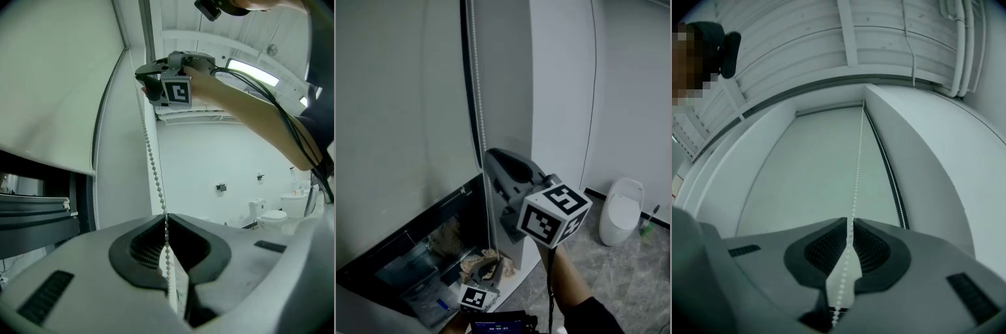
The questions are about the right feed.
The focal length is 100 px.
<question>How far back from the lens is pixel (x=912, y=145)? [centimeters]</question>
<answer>Approximately 23.5 cm.</answer>
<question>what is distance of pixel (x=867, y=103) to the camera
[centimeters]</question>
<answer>Roughly 74.6 cm.</answer>
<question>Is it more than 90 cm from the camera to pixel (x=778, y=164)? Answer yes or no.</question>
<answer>no</answer>
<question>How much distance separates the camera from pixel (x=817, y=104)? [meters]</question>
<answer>Roughly 0.922 m from the viewpoint.</answer>
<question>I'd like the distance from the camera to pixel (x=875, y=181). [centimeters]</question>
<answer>About 37.4 cm from the camera.</answer>
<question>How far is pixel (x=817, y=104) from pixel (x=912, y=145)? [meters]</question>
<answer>Roughly 1.003 m.</answer>
